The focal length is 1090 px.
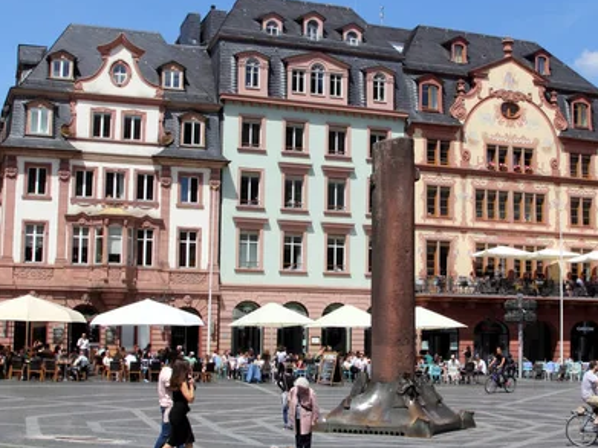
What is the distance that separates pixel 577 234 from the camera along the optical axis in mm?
60381

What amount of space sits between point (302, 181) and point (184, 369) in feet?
134

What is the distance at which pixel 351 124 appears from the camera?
56399 mm

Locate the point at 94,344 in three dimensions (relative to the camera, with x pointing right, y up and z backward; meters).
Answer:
(-9.31, -5.50, -50.02)

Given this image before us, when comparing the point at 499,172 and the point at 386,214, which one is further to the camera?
the point at 499,172

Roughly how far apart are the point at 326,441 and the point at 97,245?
3279cm

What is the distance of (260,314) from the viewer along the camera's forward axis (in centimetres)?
4361

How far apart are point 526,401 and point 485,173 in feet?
91.1

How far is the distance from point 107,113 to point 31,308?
16.3 m

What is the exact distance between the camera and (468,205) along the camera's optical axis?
191 ft

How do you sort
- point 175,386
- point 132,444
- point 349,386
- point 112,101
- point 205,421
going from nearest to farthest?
1. point 175,386
2. point 132,444
3. point 205,421
4. point 349,386
5. point 112,101

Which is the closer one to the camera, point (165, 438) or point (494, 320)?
point (165, 438)

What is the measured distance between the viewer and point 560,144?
60.5 meters

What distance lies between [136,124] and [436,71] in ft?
55.4

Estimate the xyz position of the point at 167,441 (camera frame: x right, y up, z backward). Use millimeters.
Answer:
(-1787, -2954, -14895)

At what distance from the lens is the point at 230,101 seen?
54247 millimetres

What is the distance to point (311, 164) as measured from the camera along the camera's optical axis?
182 ft

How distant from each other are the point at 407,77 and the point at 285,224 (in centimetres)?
1101

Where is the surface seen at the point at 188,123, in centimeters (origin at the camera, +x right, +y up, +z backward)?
(-538, 494, -5376)

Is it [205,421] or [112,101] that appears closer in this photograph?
[205,421]

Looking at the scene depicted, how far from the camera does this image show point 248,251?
54284mm

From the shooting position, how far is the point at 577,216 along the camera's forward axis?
199ft

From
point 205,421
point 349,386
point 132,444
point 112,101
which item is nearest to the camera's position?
point 132,444
